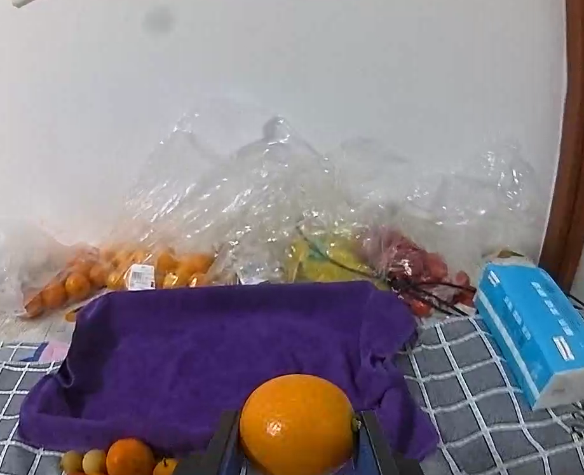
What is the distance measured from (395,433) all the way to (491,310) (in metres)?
0.188

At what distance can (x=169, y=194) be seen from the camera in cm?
50.0

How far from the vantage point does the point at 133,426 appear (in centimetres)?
27.1

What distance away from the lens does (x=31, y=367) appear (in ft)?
1.269

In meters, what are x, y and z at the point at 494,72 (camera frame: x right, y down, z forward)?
(0.282, -0.254, 0.478)

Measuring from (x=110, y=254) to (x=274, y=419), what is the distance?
513 millimetres

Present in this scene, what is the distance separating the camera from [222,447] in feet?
0.272

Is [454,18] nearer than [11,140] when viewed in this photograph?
Yes

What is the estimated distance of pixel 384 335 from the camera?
14.25 inches

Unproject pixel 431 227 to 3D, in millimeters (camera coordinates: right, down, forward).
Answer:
(181, -18, 490)

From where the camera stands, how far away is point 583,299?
1.685 ft

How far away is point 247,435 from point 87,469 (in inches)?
10.12

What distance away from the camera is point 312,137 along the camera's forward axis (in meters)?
0.531

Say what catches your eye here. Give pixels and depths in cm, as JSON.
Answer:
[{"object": "orange", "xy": [298, 427], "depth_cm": 9.2}, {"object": "purple towel", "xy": [222, 360], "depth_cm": 38.1}]

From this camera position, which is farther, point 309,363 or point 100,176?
point 100,176

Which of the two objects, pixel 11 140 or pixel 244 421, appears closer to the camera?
pixel 244 421

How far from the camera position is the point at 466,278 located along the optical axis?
0.454 m

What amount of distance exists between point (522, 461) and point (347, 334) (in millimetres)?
219
